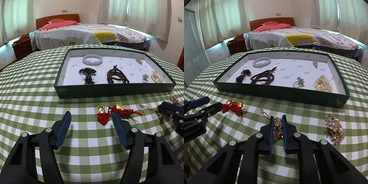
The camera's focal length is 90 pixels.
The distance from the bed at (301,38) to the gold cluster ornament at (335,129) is fifty-seven centimetres.
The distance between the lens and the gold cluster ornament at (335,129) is ten centimetres.
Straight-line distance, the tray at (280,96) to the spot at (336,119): eleven centimetres.
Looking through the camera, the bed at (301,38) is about forty-eight centimetres away.
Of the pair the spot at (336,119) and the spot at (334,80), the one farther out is the spot at (334,80).
